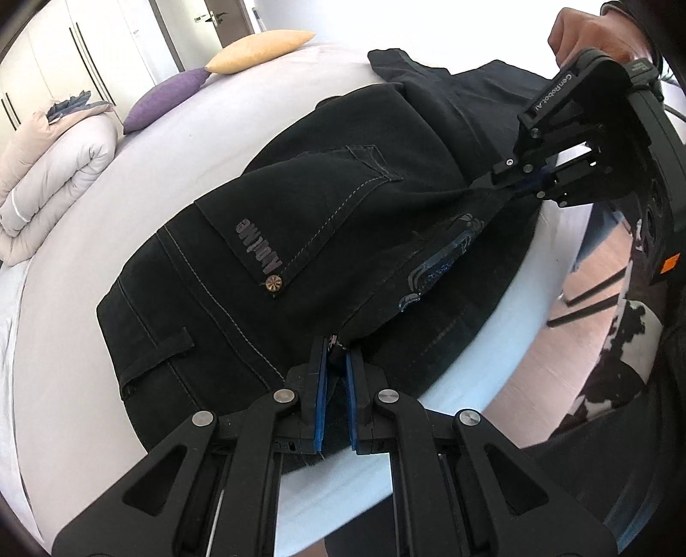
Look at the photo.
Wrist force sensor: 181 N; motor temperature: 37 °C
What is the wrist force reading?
181 N
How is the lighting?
The scene is brightly lit, with the pale background looking washed out in places.
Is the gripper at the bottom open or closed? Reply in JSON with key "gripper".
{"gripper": "closed"}
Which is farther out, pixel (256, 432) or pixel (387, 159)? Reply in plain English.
Between pixel (256, 432) and pixel (387, 159), the more distant from the lens is pixel (387, 159).
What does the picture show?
Two grippers, one of them held by a person's hand, are handling a black garment on a white bed, with pillows and rolled bedding behind.
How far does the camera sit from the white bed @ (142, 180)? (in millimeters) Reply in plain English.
The camera is separated from the white bed @ (142, 180) by 354 mm.
